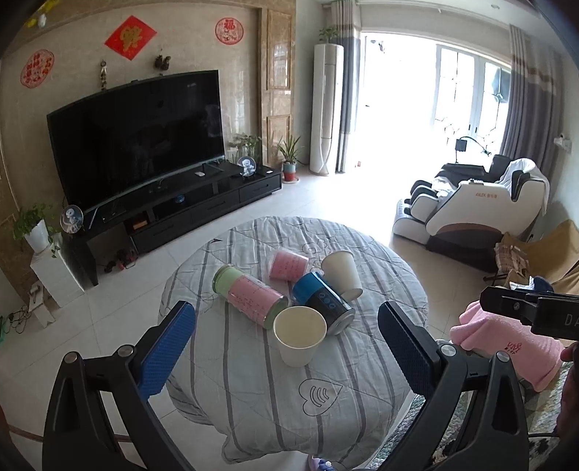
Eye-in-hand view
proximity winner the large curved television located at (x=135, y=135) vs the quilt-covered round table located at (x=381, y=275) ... the quilt-covered round table
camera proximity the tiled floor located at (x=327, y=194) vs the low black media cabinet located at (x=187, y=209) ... the low black media cabinet
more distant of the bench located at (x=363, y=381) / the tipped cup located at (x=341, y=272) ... the tipped cup
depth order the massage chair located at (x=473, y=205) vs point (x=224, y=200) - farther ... point (x=224, y=200)
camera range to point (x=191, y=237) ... 1.72 metres
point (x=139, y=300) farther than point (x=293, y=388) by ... 0.89 metres
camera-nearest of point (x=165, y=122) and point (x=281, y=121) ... point (x=165, y=122)
